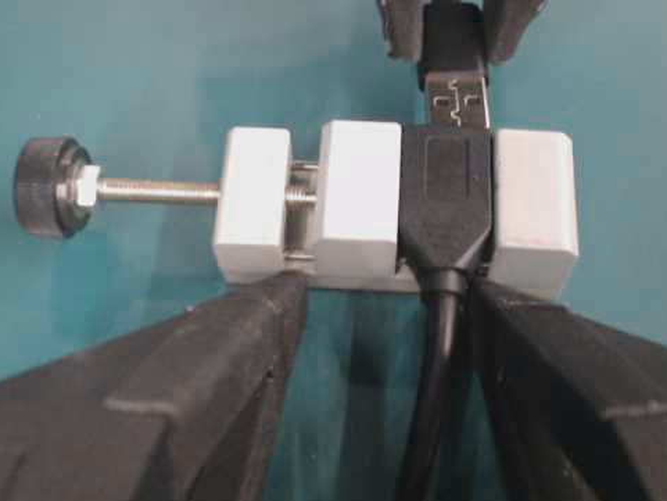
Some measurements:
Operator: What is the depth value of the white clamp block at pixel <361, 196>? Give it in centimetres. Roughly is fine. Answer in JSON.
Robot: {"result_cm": 15}
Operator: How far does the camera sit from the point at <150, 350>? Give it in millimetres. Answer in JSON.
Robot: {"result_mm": 96}
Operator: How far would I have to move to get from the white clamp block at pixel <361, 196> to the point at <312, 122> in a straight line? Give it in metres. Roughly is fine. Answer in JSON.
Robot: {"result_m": 0.04}
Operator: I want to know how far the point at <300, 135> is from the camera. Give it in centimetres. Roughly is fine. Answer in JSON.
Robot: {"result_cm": 18}
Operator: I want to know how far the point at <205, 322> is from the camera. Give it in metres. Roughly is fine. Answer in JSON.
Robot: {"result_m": 0.11}
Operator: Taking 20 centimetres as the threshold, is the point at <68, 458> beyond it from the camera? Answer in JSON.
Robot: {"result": false}
